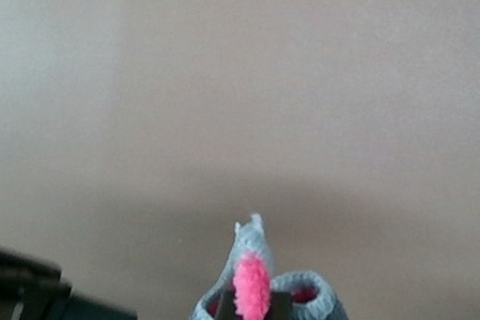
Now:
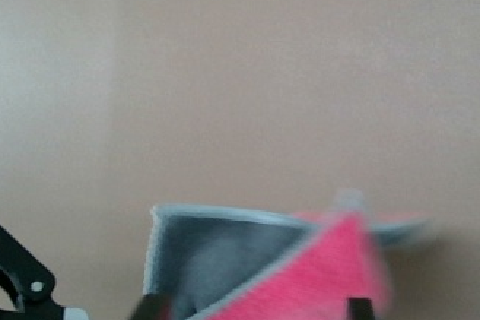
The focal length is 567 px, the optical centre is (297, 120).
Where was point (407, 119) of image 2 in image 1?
[425, 91]
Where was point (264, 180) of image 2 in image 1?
[273, 150]
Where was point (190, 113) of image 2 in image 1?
[198, 79]
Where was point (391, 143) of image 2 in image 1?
[407, 116]
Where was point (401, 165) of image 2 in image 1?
[417, 139]
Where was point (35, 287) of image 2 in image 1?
moved
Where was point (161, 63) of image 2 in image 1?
[169, 28]
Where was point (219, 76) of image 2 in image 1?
[229, 43]
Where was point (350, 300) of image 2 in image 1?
on the gripper
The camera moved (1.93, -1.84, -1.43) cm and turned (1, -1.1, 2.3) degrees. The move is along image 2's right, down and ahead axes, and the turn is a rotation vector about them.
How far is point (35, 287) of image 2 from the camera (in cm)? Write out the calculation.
Match in image 1: it moved, so can't triangulate
Estimated depth ≈ 25.4 cm
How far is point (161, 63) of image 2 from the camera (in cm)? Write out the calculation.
Match in image 1: (169, 28)
Lens distortion: small
Corrected for the turn = (169, 28) rotated by (-1, 1.1, -2.3) degrees = (177, 43)
Shift in y = 43 − 63 = -20 px
Pixels from centre = 43 − 120 = -77 px
Depth = (focal length × move down − pixels from centre × move ahead) ÷ shift = (567 × (-1.84) − (-77) × (-1.43)) ÷ (-20) = (-1043.28 − 110.11) ÷ (-20) = -1153.39 ÷ (-20) = 57.7 cm
